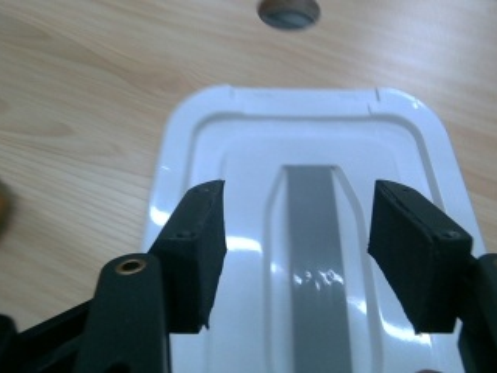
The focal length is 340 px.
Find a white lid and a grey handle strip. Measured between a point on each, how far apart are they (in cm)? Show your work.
White lid: at (308, 202), depth ≈ 18.1 cm
Grey handle strip: at (319, 257), depth ≈ 16.6 cm
Gap in the image plane ≈ 2.6 cm
Depth gap = 18.1 - 16.6 = 1.5 cm
Distance = √(gap in the image plane² + depth gap²) = √(2.6² + 1.5²) = 3.0 cm
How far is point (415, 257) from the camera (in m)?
0.08
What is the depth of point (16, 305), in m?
0.16
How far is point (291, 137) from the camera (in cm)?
20.2
